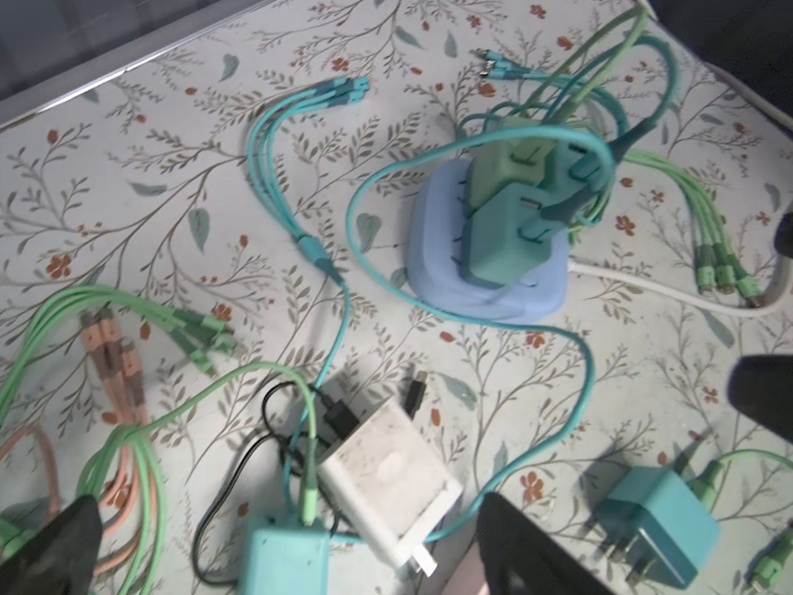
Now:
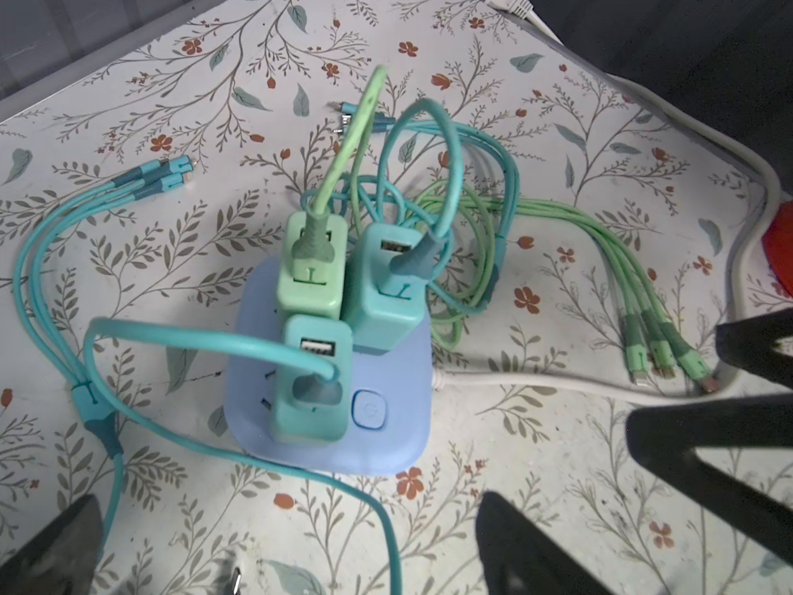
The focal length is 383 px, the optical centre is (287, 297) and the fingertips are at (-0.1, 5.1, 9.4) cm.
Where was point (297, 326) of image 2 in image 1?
[515, 189]
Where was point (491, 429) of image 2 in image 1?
[594, 311]
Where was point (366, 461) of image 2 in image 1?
[523, 306]
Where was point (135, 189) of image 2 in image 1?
[328, 98]
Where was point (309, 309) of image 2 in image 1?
[523, 179]
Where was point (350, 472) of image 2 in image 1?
[502, 319]
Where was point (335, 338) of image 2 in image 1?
[542, 201]
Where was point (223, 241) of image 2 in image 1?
[393, 149]
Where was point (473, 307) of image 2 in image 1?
[590, 221]
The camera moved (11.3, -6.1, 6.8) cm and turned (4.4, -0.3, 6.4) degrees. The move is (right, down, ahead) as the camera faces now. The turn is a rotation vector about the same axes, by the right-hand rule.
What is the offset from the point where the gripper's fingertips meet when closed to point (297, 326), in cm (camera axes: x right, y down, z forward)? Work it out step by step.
In image 1: (515, 189)
Lens distortion: small
With the camera's turn undone = (515, 189) rotated by (-4.4, 0.3, -6.4) degrees = (501, 196)
Parallax in x = 501 - 297 = 204 px
Pixels from centre = 501 - 287 = 214 px
Depth = (focal length * move right - pixels from centre * move ahead) / parallax = (383 * 11.3 - 214 * 6.8) / 204 = (4327.9 - 1455.2) / 204 = 2872.7 / 204 = 14.1 cm
Right of the camera = (x - centre x) * depth / focal length = (297 - 287) * 14.1 / 383 = 0.4 cm
Down from the camera = (y - centre y) * depth / focal length = (326 - 297) * 14.1 / 383 = 1.1 cm
From the fingertips = (right, down, depth) - fingertips = (0.4, 1.1, 14.1) - (-0.1, 5.1, 9.4) = (0.5, -4.0, 4.7) cm
Between the fingers? no
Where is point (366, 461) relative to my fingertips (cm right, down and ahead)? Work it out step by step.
In image 1: (523, 306)
Lens distortion: small
With the camera's turn undone = (523, 306) rotated by (-4.4, 0.3, -6.4) degrees = (527, 309)
Parallax in x = 527 - 366 = 161 px
Pixels from centre = 527 - 287 = 240 px
Depth = (focal length * move right - pixels from centre * move ahead) / parallax = (383 * 11.3 - 240 * 6.8) / 161 = (4327.9 - 1632) / 161 = 2695.9 / 161 = 16.7 cm
Right of the camera ≈ 3.5 cm
Down from the camera ≈ 6.7 cm
From the fingertips = (right, down, depth) - fingertips = (3.5, 6.7, 16.7) - (-0.1, 5.1, 9.4) = (3.6, 1.6, 7.3) cm
Between the fingers? no
